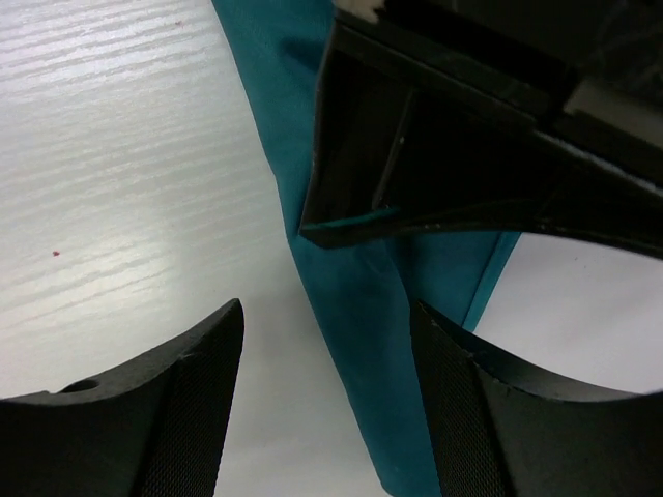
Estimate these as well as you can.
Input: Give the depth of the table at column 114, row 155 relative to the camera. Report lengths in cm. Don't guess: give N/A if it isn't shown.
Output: Close to 14.9 centimeters.
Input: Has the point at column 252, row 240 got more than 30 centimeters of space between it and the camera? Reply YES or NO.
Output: NO
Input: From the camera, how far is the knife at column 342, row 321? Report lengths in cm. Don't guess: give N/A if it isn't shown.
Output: N/A
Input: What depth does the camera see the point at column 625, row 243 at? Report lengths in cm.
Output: Close to 8.3 centimeters.
